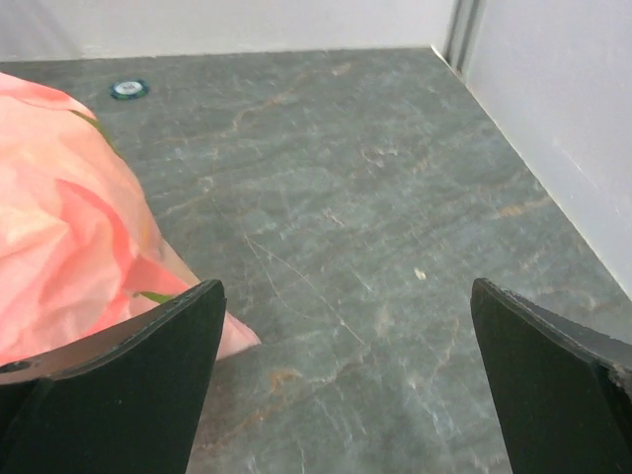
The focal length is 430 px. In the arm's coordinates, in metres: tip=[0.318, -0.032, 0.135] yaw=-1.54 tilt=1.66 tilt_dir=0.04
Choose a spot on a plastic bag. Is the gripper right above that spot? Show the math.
Plastic bag: pixel (52, 251)
Going straight down, the gripper lands at: (334, 425)
Error right in the image ≈ -0.098 m
Error up in the image ≈ 0.002 m
Image right, in the arm's axes = (cos(yaw), sin(yaw)) = (cos(-1.54), sin(-1.54)) = (0.031, -1.000)
Image up, in the arm's axes = (-sin(yaw), cos(yaw)) = (1.000, 0.031)
Move = error right * image right + error up * image up = -0.098 * (0.031, -1.000) + 0.002 * (1.000, 0.031) = (-0.001, 0.098) m
New position = tip + move = (0.318, -0.032) + (-0.001, 0.098) = (0.317, 0.066) m
Length of the move = sqrt((-0.001)^2 + 0.098^2) = 0.098 m
Lined up (within 0.02 m)? 0.098 >= 0.02, so no
